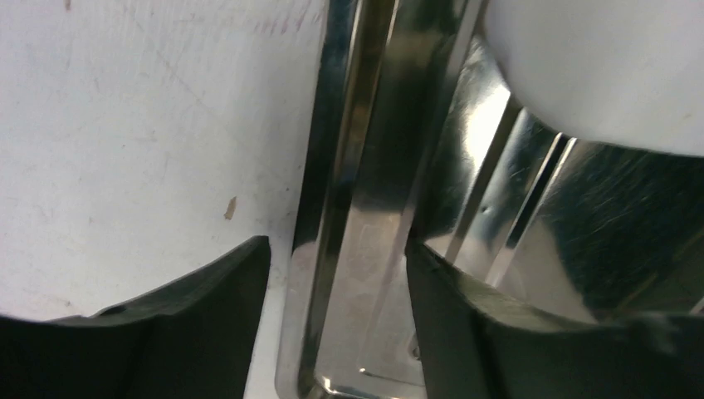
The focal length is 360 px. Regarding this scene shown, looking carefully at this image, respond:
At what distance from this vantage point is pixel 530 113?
0.379 feet

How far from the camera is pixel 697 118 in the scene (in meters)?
0.109

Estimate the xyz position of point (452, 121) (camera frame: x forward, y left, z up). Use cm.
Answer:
(12.2, -3.5, 2.8)

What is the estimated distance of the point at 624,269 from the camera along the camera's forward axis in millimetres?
143

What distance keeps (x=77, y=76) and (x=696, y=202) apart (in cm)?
22.9

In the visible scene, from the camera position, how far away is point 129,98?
5.28 inches

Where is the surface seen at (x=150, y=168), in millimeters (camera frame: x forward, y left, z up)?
(148, 83, 15)

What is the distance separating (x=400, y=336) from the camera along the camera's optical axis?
17.7 centimetres

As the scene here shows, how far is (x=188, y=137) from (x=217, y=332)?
0.262ft

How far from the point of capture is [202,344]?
0.084 meters

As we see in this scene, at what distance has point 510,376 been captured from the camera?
54 millimetres

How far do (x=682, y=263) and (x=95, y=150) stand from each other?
0.240 meters

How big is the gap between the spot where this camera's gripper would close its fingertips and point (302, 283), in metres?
0.026

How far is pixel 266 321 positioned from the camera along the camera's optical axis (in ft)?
0.606

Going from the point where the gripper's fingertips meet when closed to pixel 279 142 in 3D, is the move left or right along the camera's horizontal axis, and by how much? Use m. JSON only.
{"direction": "left", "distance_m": 0.022}

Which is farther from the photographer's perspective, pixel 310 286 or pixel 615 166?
pixel 310 286

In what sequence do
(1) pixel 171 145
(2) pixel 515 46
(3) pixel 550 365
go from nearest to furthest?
(3) pixel 550 365, (2) pixel 515 46, (1) pixel 171 145

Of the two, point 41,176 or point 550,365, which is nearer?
point 550,365

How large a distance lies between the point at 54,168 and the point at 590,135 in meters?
0.209

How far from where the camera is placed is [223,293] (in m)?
0.097

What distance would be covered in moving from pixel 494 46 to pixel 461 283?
0.071 metres

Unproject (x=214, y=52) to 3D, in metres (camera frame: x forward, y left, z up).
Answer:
(0.122, 0.046, 0.052)

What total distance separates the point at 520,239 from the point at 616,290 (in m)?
0.049

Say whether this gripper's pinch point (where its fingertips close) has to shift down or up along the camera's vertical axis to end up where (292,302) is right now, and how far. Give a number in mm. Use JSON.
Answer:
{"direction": "down", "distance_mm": 28}

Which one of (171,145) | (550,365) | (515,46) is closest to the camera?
(550,365)

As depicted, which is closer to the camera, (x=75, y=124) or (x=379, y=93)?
(x=379, y=93)

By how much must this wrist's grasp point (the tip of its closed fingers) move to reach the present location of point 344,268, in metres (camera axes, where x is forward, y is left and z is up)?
(0.010, -0.003, -0.012)
